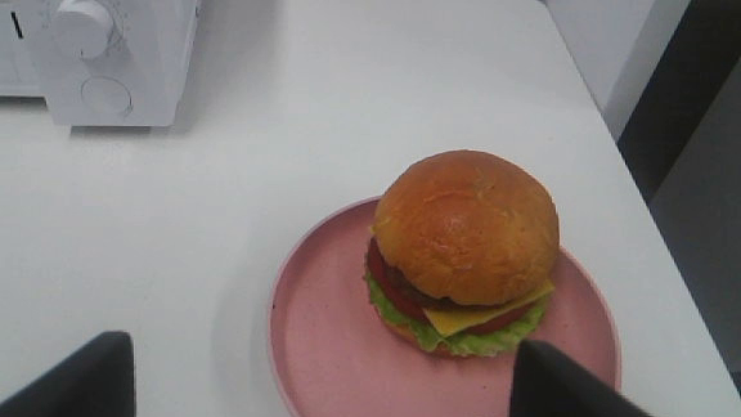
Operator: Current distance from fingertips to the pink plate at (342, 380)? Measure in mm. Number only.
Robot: 256
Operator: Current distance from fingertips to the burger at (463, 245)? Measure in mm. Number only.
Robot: 225
